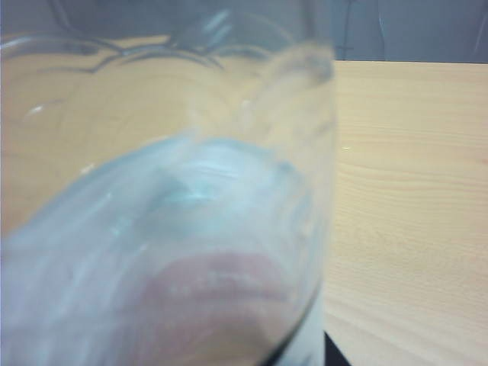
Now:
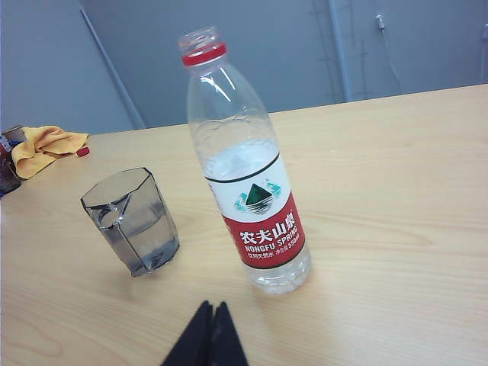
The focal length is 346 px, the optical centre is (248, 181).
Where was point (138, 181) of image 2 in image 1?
out of view
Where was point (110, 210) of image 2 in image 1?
out of view
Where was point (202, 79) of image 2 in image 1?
out of view
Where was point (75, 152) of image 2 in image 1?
out of view
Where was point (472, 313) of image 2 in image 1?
out of view
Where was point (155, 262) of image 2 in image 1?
out of view
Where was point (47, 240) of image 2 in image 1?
out of view
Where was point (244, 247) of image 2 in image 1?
out of view
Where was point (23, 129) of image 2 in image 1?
out of view
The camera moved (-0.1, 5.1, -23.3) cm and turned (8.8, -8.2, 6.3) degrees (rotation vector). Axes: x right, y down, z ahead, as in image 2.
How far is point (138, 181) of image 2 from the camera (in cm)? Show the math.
Same point in image 1: out of view, so can't triangulate
Estimated depth ≈ 40.4 cm
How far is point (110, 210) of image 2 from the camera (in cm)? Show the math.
Same point in image 1: out of view, so can't triangulate
Estimated depth ≈ 34.4 cm
